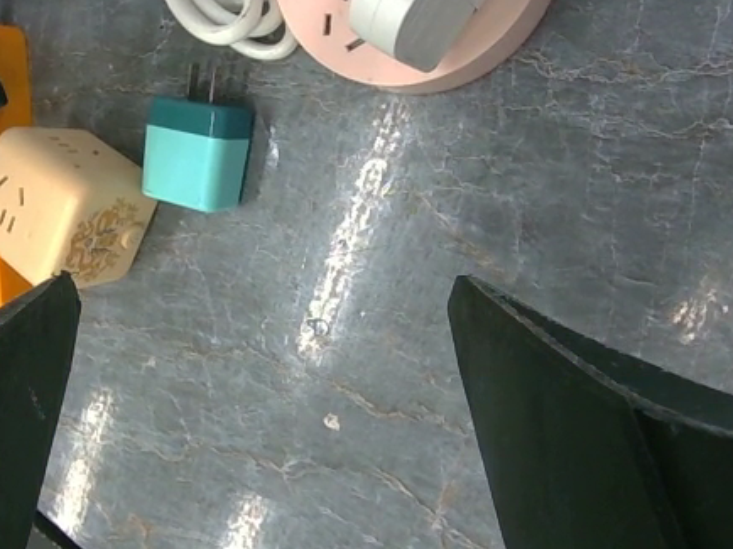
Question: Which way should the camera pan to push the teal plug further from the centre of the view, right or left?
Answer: Right

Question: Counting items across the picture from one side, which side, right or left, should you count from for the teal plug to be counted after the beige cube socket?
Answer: Left

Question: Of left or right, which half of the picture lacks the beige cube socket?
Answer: Right

